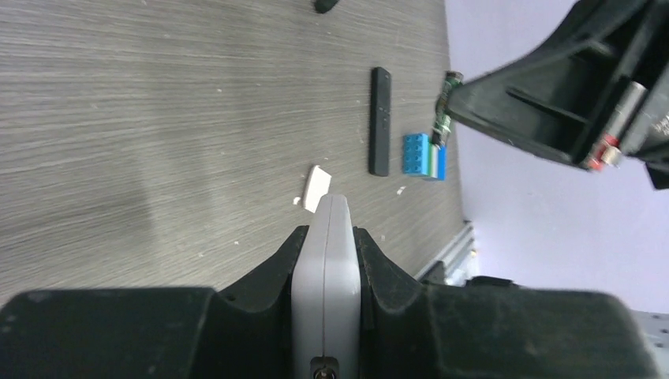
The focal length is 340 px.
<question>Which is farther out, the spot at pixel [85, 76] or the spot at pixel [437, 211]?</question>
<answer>The spot at pixel [437, 211].</answer>
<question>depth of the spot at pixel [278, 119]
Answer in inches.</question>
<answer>~13.3 inches.</answer>
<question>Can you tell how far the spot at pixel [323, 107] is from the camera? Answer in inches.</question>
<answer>~15.5 inches.</answer>
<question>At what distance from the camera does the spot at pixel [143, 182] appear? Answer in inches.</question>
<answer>~9.4 inches.</answer>
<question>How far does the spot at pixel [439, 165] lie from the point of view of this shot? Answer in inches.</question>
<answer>~22.8 inches.</answer>
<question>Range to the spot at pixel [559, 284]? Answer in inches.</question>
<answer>~28.8 inches.</answer>
